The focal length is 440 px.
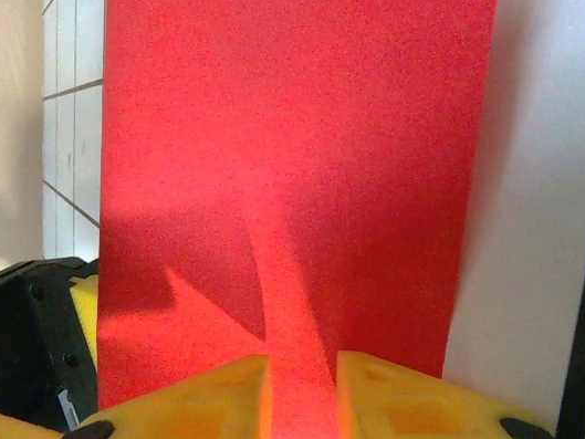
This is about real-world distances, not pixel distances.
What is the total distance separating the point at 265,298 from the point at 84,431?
1.89 inches

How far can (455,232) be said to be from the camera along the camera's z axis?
8.2 centimetres

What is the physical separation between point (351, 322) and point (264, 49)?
0.204 ft

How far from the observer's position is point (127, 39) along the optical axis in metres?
0.11

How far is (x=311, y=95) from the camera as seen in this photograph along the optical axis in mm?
92

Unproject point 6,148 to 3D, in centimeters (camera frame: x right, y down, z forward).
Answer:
(-38.1, -9.4, 57.5)

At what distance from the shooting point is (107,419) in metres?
0.07

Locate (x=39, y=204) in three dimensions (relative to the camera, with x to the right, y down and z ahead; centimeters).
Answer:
(-35.3, -2.2, 60.6)

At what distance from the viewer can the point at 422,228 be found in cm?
8.5

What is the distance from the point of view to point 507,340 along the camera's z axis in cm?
7.4

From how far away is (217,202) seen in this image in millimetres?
104

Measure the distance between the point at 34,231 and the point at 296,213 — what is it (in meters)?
0.63

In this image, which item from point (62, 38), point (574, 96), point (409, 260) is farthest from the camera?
point (62, 38)

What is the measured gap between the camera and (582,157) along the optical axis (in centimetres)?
6.4

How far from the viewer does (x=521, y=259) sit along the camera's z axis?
72 millimetres

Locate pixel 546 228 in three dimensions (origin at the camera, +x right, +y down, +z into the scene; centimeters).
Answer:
(4.0, 0.1, 6.8)

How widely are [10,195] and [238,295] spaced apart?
0.61m

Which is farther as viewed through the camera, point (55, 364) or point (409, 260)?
point (55, 364)

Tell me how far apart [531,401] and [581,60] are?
5.4cm

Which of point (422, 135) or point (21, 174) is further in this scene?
point (21, 174)

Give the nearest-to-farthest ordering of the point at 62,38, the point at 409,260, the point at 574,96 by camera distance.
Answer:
the point at 574,96 → the point at 409,260 → the point at 62,38

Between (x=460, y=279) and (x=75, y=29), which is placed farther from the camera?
(x=75, y=29)

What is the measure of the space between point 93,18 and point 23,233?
40.5 cm
